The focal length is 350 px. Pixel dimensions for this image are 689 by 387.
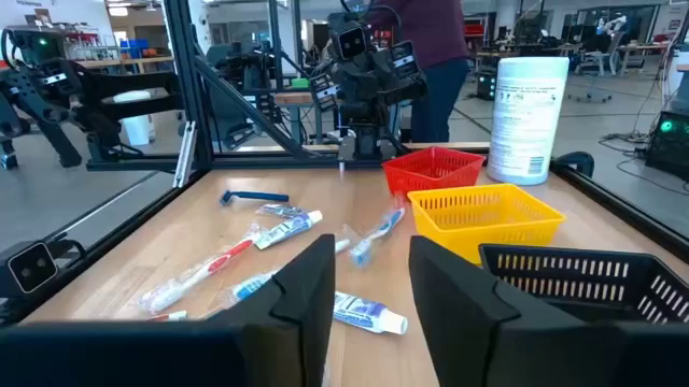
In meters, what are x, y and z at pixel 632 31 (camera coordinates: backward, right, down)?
(-4.133, 3.465, -1.926)

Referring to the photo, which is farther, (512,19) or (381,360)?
(512,19)

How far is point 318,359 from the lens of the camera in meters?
0.08

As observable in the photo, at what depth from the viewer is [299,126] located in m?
2.09

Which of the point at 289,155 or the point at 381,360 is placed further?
the point at 289,155

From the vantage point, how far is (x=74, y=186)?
285.6 centimetres

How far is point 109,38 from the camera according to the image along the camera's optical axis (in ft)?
12.32

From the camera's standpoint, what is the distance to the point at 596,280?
0.33 meters

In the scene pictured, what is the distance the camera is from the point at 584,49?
4147 millimetres

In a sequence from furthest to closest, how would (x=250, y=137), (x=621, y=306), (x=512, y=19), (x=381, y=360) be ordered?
(x=512, y=19)
(x=250, y=137)
(x=621, y=306)
(x=381, y=360)

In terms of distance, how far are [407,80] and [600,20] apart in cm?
489.7

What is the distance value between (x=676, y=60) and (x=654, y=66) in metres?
1.48

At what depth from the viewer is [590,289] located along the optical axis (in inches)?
13.21

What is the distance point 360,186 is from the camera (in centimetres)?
65.4

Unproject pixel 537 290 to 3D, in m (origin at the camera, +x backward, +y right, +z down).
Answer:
(-0.345, 0.194, 0.098)

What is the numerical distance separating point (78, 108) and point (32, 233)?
79.60 inches

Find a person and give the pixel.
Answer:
[432,43]

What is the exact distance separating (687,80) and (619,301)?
3.93 metres
